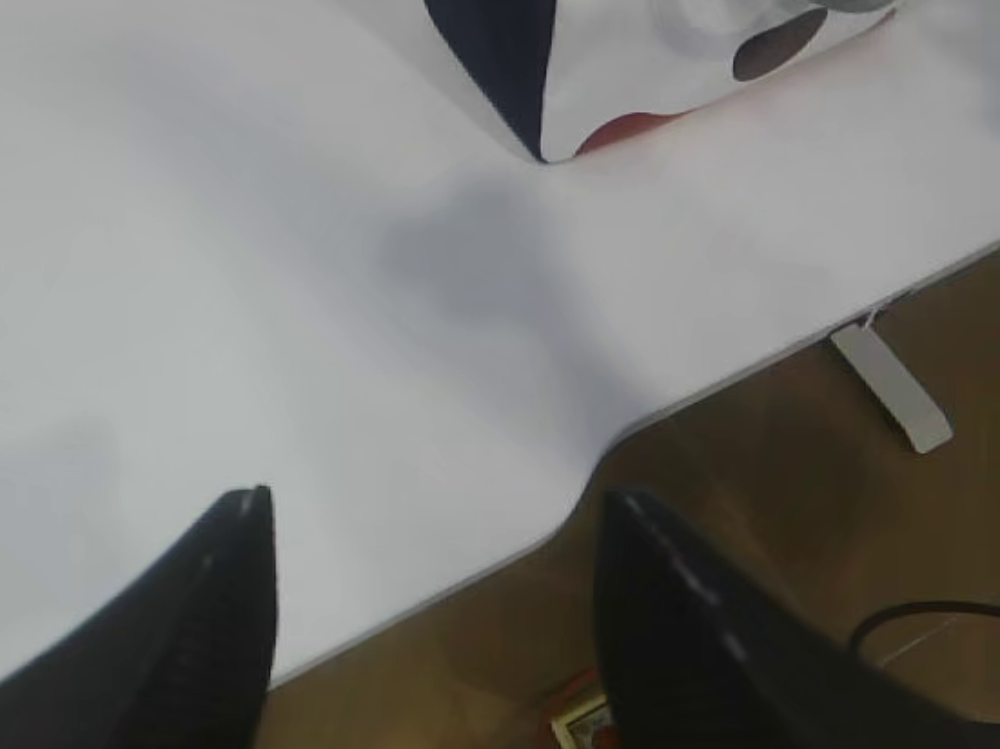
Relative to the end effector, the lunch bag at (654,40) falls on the right.
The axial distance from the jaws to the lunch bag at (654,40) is 33 centimetres.
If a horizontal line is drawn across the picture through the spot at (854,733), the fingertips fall above it.
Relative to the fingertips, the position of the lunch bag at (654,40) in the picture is higher.
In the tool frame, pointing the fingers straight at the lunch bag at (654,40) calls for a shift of 10 centimetres right and 4 centimetres up.
